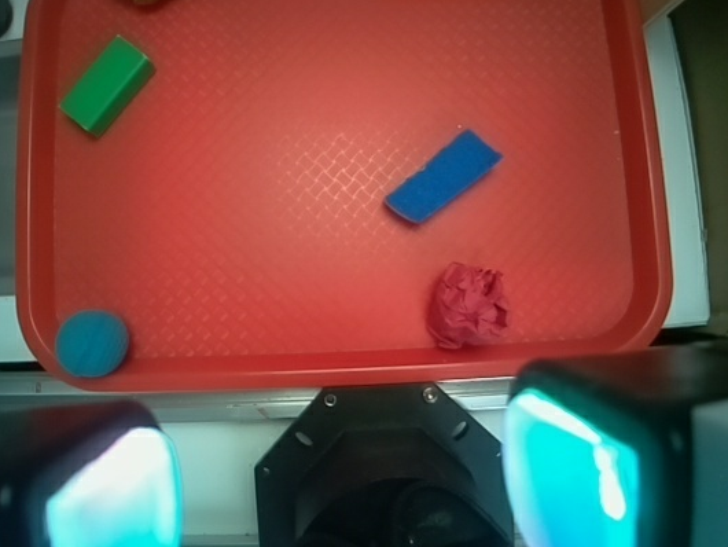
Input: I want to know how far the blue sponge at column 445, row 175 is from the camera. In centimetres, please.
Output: 28.2 cm
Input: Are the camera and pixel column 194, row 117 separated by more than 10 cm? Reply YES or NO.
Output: YES
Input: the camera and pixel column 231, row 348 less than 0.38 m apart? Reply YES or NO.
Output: YES
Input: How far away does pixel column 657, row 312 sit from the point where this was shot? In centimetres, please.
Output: 28.1 cm
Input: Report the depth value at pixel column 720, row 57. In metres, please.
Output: 0.278 m
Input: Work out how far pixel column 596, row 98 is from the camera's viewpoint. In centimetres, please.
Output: 30.3 cm
